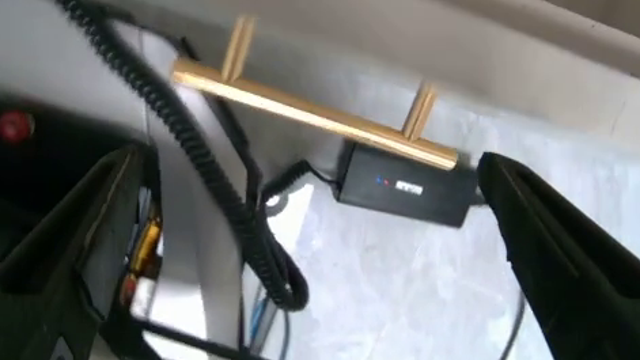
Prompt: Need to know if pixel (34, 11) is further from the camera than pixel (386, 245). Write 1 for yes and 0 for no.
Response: 0

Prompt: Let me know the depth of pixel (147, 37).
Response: Approximately 0.381 m.

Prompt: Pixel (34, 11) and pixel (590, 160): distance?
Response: Approximately 0.783 m.

